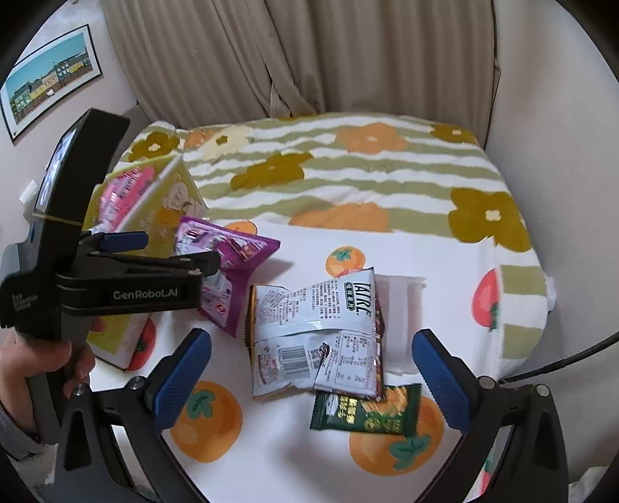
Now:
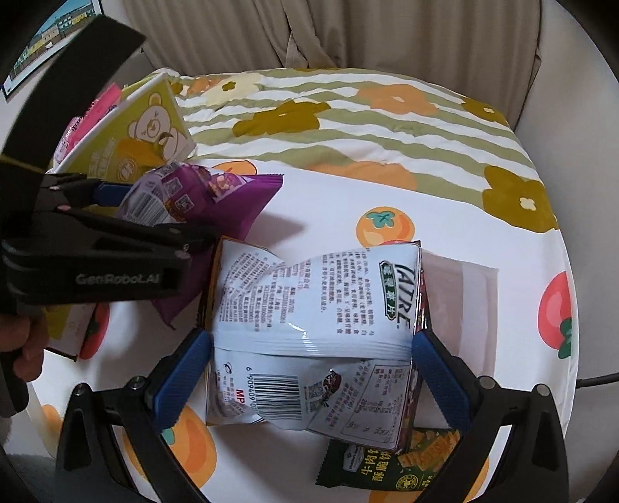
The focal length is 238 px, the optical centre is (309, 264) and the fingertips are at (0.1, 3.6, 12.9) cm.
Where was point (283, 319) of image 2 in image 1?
[293, 315]
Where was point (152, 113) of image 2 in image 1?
[176, 188]
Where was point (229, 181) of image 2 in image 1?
[251, 249]
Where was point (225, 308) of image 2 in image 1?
[263, 318]
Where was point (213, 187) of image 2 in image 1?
[243, 254]
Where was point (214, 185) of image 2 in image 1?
[244, 253]
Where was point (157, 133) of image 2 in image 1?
[181, 203]
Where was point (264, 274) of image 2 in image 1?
[282, 298]
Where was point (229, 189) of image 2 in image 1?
[252, 254]
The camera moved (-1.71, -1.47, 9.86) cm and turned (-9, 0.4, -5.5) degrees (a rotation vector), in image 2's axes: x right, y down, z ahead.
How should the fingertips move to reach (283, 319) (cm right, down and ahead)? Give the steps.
Same point in image 1: (293, 315)
Lens distortion: small
Corrected for the turn = (293, 315) rotated by (9, -0.4, 5.5) degrees = (289, 275)
Disparity in y = 275 - 319 = -44 px
Pixels from centre = 275 - 264 = 11 px
Depth = (focal length · move down - pixels from centre · move ahead) / disparity = (238 · (-1.47) - 11 · 9.86) / (-44) = (-349.86 - 108.46) / (-44) = -458.32 / (-44) = 10.4 cm
Right of the camera = (x - centre x) · depth / focal length = (283 - 309) · 10.4 / 238 = -1.1 cm
Down from the camera = (y - centre y) · depth / focal length = (319 - 264) · 10.4 / 238 = 2.4 cm
Offset = (right, down, depth) - fingertips = (-1.1, 2.4, 10.4) - (0.1, 3.6, 12.9) = (-1.2, -1.2, -2.5) cm
Between the fingers? no
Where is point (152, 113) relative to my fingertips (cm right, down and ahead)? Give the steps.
Same point in image 1: (176, 188)
Lens distortion: too large to triangulate
Depth by eye ≈ 16.6 cm
Right of the camera ≈ -16.1 cm
Down from the camera ≈ -15.4 cm
Offset = (right, down, depth) - fingertips = (-16.1, -15.4, 16.6) - (0.1, 3.6, 12.9) = (-16.2, -19.0, 3.7) cm
Between the fingers? no
